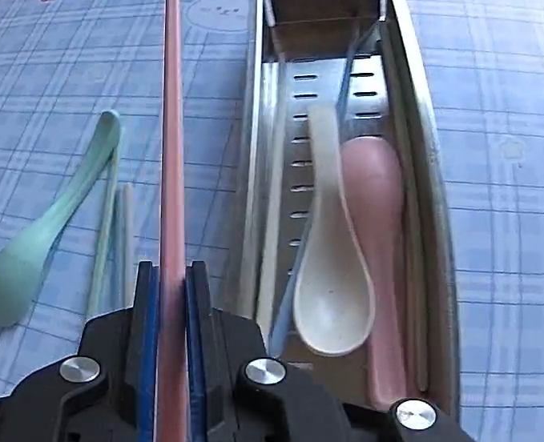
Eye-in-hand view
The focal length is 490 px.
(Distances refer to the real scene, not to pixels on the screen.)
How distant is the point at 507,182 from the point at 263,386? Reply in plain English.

Straight-line distance, the point at 263,386 to the point at 507,182: 22.3 centimeters.

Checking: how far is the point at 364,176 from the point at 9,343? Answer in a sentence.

From the point at 364,176 to the point at 9,343 it is 21.3 centimeters.

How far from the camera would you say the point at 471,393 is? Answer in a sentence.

Measured from the camera, the point at 471,393 is 20.9 centimeters away.

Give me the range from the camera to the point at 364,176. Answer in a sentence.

The z-distance from the camera to the point at 364,176 is 24.4 centimeters.

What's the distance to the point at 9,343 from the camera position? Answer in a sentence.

The estimated depth of the point at 9,343 from the camera is 24.4 centimeters.

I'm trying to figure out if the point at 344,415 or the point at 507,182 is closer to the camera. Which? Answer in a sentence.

In the depth comparison of the point at 344,415 and the point at 507,182, the closer one is the point at 344,415.

